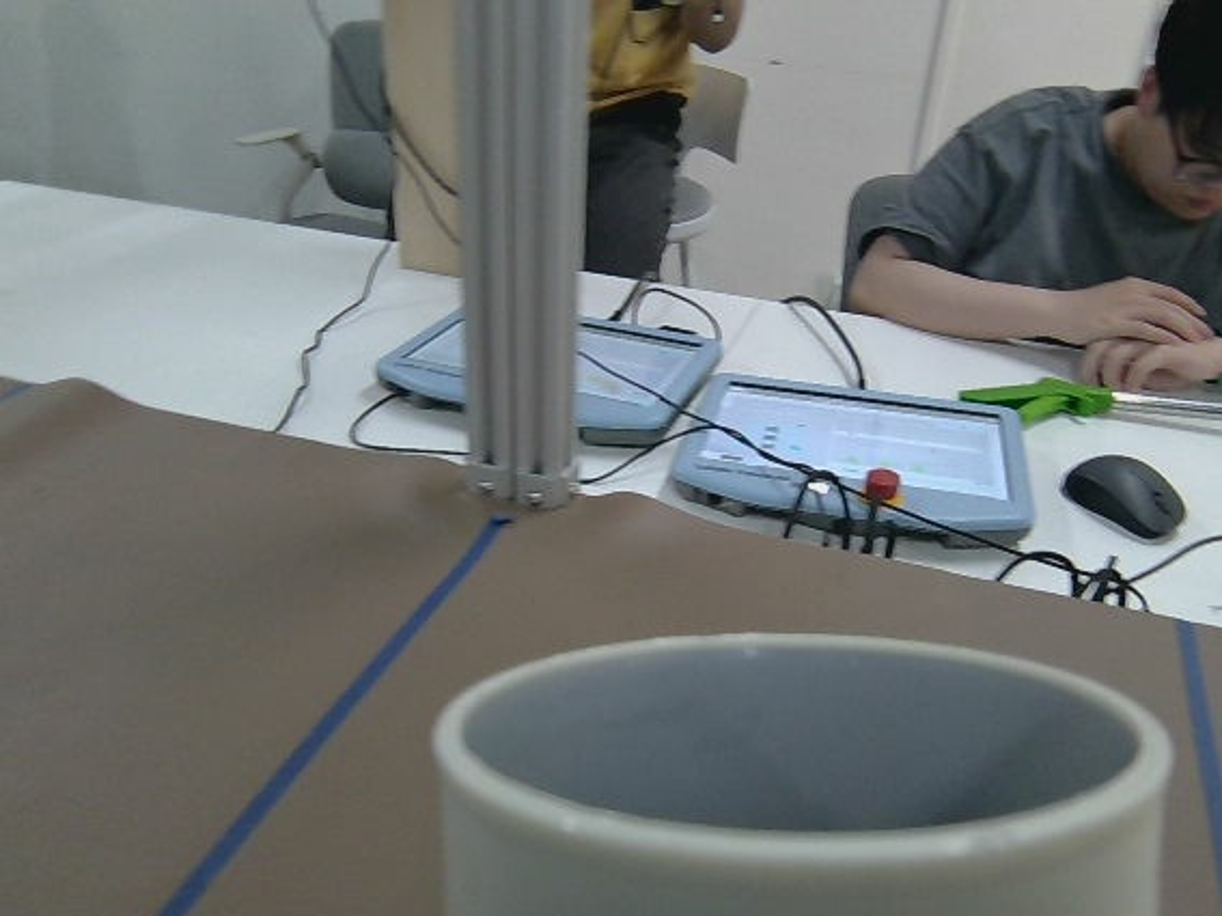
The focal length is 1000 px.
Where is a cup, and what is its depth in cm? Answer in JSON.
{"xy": [716, 835], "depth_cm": 10.5}
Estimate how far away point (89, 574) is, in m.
0.542
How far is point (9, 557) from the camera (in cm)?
55.0
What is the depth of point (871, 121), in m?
2.293
